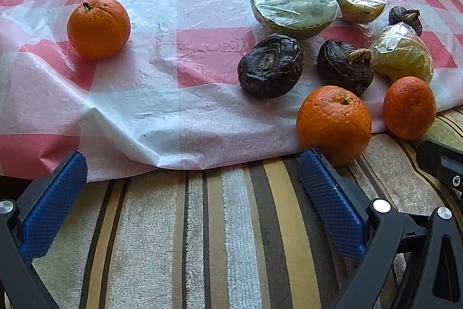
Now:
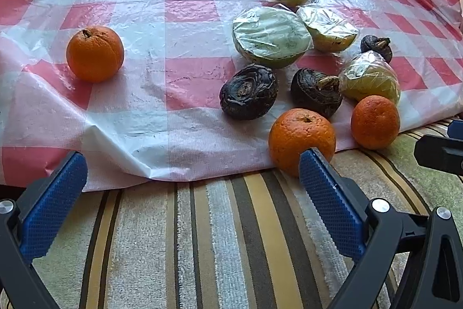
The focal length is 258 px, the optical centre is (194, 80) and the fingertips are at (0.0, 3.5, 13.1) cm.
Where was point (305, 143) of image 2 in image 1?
[342, 129]
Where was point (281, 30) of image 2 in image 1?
out of view
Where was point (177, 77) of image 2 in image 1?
[189, 51]
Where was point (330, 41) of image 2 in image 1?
[358, 11]
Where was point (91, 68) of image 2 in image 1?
[94, 43]
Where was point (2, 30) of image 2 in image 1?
[4, 11]
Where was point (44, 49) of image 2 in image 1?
[48, 28]
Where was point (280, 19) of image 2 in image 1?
out of view
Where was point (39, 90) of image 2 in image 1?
[36, 71]
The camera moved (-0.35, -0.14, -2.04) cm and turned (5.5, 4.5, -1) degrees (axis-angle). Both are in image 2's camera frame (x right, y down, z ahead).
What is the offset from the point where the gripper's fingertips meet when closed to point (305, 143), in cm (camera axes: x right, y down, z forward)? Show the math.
In image 1: (342, 129)
Lens distortion: large, but it mostly cancels out here
With the camera's turn undone = (342, 129) rotated by (-5.5, -4.5, 1) degrees = (318, 155)
Parallax in x = 318 − 305 = 13 px
Pixels from centre = 318 − 194 = 124 px
Depth = (focal length × move right − pixels from centre × move ahead) ÷ parallax = (258 × (-0.35) − 124 × (-2.04)) ÷ 13 = (-90.3 − (-252.96)) ÷ 13 = 162.66 ÷ 13 = 12.5 cm
Right of the camera ≈ 5.9 cm
Down from the camera ≈ 3.3 cm
Offset = (right, down, depth) − fingertips = (5.9, 3.3, 12.5) − (0.0, 3.5, 13.1) = (5.9, -0.2, -0.6) cm
Between the fingers? no
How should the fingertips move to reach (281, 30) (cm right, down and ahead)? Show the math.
In image 1: out of view, so can't triangulate
Depth ≈ 19.2 cm
Right of the camera ≈ 6.9 cm
Down from the camera ≈ -3.9 cm
Offset = (right, down, depth) − fingertips = (6.9, -3.9, 19.2) − (0.0, 3.5, 13.1) = (6.9, -7.4, 6.1) cm
Between the fingers? no
